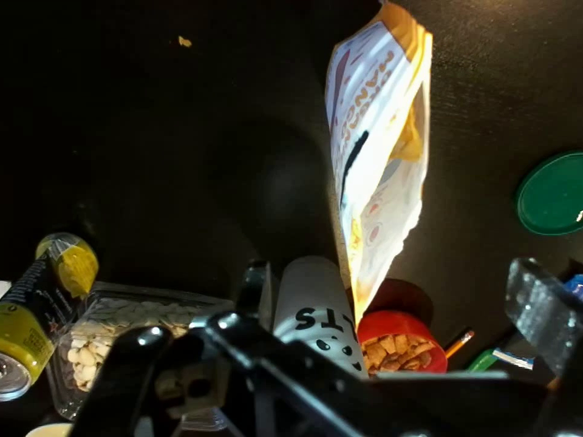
From this vantage point, how far off is the spot at <578, 125>? In millimeters, please. Format: JSON
=> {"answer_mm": 366}
what's the real distance the spot at <172, 377> to the white packet near <368, 158>
In millimeters, please. Format: JSON
=> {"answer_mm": 122}
How far do you reckon the spot at <180, 73> is from the spot at <578, 125>? In millimeters, please. Format: JSON
=> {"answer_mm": 328}
